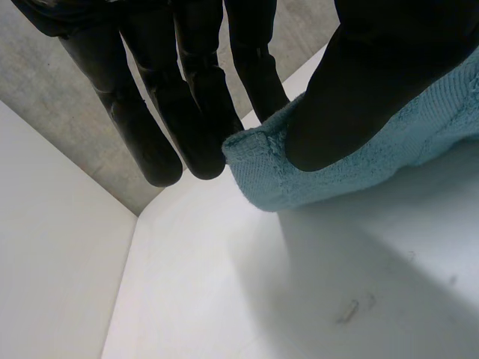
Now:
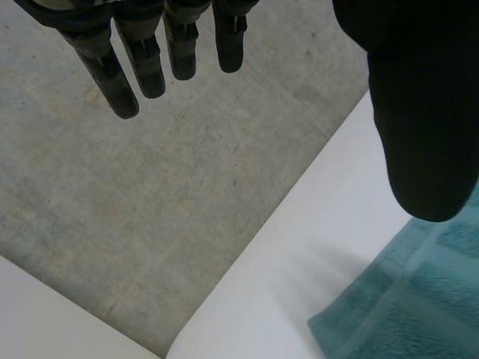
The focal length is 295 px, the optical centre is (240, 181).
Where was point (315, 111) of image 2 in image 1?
[303, 28]
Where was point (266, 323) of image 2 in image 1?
[219, 181]
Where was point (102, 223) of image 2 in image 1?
[96, 94]
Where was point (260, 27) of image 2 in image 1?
out of view
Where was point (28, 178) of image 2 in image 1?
[29, 37]
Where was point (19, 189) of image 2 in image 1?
[20, 46]
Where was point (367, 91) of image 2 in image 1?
hidden
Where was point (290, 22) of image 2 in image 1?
out of view
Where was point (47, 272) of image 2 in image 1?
[45, 128]
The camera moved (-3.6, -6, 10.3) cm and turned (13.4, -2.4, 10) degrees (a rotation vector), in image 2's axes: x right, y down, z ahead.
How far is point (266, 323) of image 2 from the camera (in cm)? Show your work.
Match in image 1: (219, 181)
Lens distortion: small
With the camera's turn undone = (219, 181) rotated by (-13.4, 2.4, -10) degrees = (237, 254)
Disparity in y = 254 - 323 = -69 px
Pixels from centre = 254 - 181 = 73 px
Depth = (focal length · move down - pixels from centre · move ahead) / disparity = (295 · (-6) - 73 · 10.3) / (-69) = (-1770 - 751.9) / (-69) = -2521.9 / (-69) = 36.5 cm
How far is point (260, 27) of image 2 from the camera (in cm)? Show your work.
Match in image 1: out of view, so can't triangulate
Depth ≈ 58.6 cm
